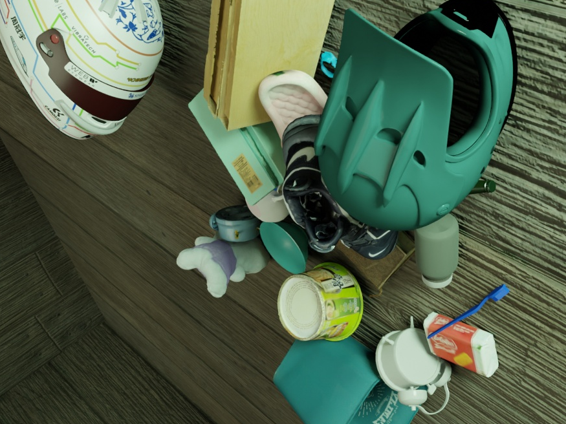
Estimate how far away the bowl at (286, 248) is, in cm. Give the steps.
Edge pixels: (292, 223), (292, 273)
Real size ≈ 9.6 cm
Apparent size = 273 − 223 = 50 px
Focal length ≈ 590 px
Depth = focal length × real size ÷ apparent size = 590 × 9.6 ÷ 50 = 113.3 cm
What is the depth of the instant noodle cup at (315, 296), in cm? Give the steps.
Edge pixels: (277, 301), (363, 301)
Real size ≈ 15.6 cm
Apparent size = 363 − 277 = 86 px
Depth = focal length × real size ÷ apparent size = 590 × 15.6 ÷ 86 = 107.0 cm
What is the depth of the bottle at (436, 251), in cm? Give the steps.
Edge pixels: (442, 217), (442, 288)
Real size ≈ 9.8 cm
Apparent size = 288 − 217 = 71 px
Depth = focal length × real size ÷ apparent size = 590 × 9.8 ÷ 71 = 81.4 cm
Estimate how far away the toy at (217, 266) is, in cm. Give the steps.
Edge pixels: (176, 263), (269, 257)
Real size ≈ 19.1 cm
Apparent size = √((269 − 176)² + (263 − 257)²) = 93 px
Depth = focal length × real size ÷ apparent size = 590 × 19.1 ÷ 93 = 121.2 cm
